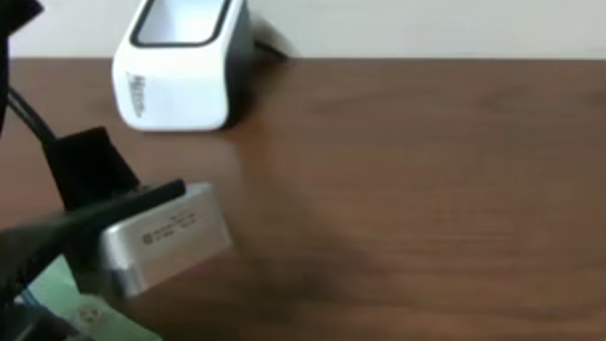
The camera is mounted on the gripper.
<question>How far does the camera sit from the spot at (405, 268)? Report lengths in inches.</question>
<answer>14.1 inches</answer>
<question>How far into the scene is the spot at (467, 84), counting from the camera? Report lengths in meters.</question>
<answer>0.540 meters</answer>
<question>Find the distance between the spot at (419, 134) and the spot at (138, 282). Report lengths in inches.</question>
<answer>12.0 inches</answer>
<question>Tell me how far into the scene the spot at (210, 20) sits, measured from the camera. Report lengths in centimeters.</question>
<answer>52.1 centimeters</answer>
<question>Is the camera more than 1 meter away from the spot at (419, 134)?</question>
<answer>No</answer>
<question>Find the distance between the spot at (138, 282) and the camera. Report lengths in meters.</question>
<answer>0.214 meters</answer>
